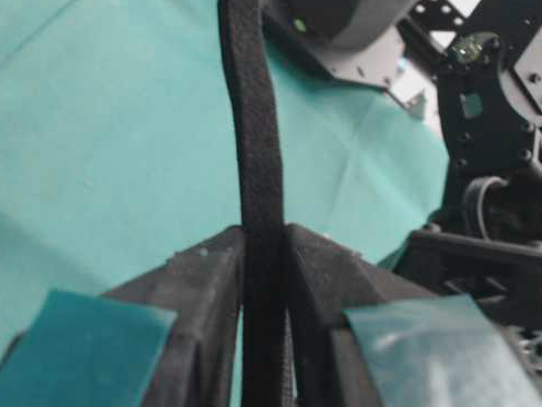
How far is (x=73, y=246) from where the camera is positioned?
1.190ft

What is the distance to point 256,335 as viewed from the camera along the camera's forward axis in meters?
0.150

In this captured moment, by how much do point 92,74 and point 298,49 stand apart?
22.4cm

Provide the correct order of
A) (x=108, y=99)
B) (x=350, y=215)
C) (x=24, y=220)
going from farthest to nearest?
(x=350, y=215) > (x=108, y=99) > (x=24, y=220)

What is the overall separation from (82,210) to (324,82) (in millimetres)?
317

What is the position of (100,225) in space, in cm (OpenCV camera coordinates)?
(-9.3, 1.2, 38.1)

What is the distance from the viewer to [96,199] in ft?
1.278

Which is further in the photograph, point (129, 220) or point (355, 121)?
point (355, 121)

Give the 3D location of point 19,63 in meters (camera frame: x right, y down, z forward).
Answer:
(-0.146, -0.081, 0.406)

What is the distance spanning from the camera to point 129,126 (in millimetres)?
437

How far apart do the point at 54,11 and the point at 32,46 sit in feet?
0.135

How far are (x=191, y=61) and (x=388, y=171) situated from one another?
20.8 centimetres

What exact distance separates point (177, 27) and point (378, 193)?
21.1 centimetres

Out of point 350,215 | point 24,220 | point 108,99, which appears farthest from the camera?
point 350,215

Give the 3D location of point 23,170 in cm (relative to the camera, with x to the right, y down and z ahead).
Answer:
(-13.0, -1.8, 36.7)

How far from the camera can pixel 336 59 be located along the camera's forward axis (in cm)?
63.4

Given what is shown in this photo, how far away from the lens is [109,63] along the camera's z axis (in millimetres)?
458

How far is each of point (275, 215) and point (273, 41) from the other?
0.484 metres

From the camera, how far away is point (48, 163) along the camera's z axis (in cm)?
38.0

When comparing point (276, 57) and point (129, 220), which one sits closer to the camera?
point (129, 220)

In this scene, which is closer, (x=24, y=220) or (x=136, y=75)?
(x=24, y=220)

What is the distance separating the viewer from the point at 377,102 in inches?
26.95

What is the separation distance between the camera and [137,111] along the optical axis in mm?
451
